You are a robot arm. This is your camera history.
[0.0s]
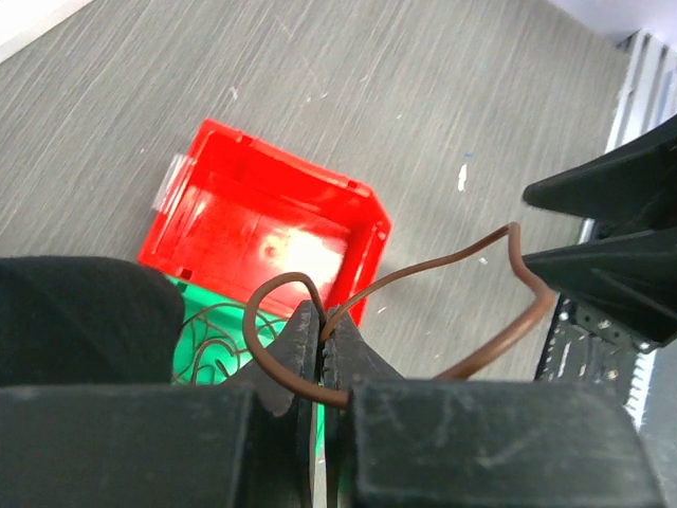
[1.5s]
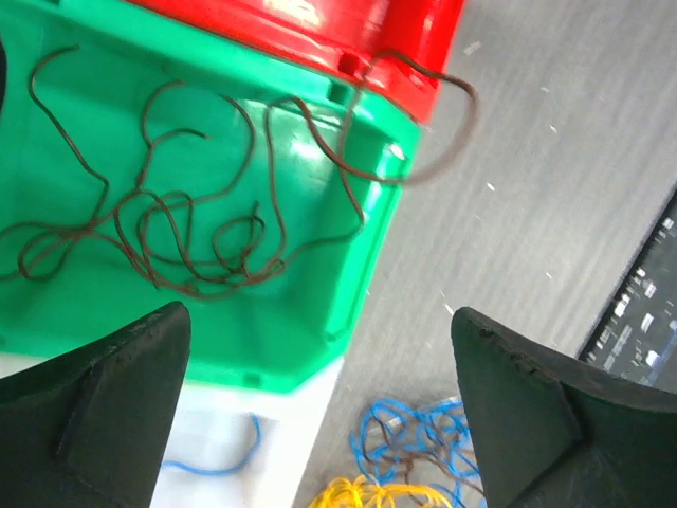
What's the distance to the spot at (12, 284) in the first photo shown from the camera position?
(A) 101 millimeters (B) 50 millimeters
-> A
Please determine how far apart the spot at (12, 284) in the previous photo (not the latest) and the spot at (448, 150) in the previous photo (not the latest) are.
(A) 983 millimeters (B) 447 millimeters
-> B
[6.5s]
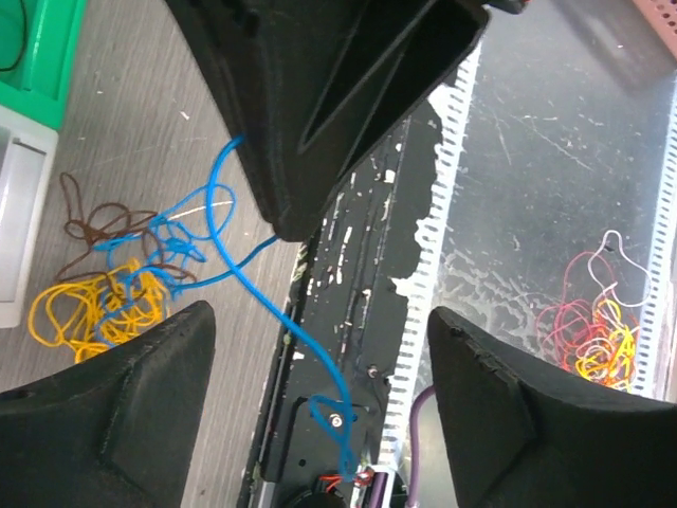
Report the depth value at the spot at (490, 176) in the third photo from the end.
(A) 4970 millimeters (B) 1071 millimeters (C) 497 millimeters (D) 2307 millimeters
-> C
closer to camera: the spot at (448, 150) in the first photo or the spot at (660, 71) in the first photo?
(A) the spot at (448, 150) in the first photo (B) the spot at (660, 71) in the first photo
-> A
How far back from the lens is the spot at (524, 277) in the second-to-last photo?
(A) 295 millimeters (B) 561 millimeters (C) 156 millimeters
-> A
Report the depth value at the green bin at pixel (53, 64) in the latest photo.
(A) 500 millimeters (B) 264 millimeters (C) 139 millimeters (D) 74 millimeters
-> B
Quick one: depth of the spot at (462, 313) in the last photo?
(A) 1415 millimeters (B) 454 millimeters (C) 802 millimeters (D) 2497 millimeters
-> B
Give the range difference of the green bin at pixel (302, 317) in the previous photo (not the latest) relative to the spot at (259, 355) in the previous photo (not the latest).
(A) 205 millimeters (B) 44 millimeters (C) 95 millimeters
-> B
